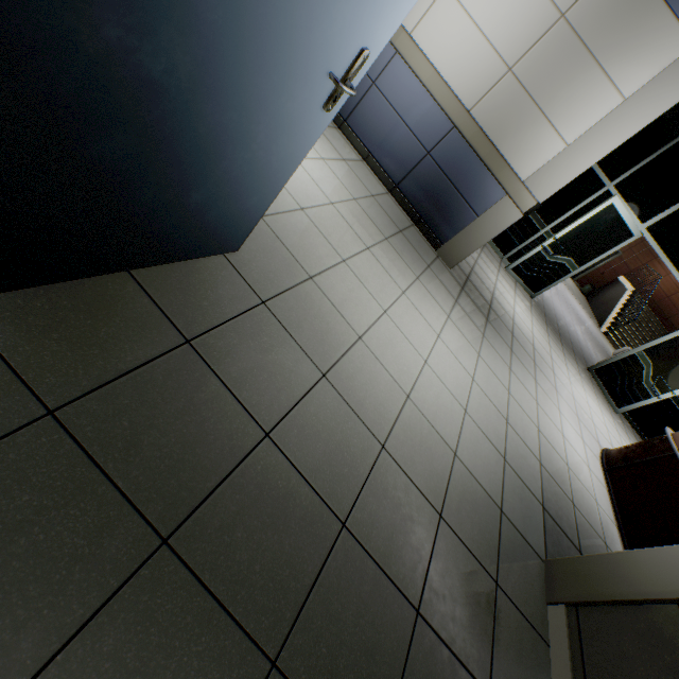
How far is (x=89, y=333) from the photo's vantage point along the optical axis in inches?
45.5

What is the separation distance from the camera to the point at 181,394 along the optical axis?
1.26 m

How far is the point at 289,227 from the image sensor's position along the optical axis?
2318mm

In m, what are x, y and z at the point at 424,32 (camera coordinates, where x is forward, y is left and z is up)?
(3.47, -0.87, 3.14)

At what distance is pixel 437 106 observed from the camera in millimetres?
3680

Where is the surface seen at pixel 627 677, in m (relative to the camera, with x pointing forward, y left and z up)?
(1.62, -1.37, -1.61)

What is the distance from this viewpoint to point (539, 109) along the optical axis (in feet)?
10.9

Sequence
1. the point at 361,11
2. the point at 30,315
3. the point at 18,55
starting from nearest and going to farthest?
the point at 18,55
the point at 361,11
the point at 30,315

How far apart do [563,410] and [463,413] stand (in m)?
2.77

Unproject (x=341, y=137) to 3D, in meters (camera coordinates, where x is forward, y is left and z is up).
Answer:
(4.09, -0.02, 2.43)

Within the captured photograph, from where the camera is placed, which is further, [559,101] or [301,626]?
[559,101]

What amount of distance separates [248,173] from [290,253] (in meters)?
0.89

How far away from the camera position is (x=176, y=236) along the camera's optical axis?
134 centimetres

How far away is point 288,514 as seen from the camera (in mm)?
1296

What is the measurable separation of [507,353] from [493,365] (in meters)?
0.67

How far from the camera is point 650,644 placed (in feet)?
5.43

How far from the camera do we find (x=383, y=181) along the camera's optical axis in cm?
422

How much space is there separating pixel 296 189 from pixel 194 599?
8.42 ft

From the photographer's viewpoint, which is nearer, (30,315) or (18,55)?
(18,55)

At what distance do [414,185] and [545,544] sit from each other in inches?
149

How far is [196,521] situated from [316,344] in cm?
104

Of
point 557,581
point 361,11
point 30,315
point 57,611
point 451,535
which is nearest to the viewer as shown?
point 57,611

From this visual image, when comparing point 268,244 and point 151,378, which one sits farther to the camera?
point 268,244
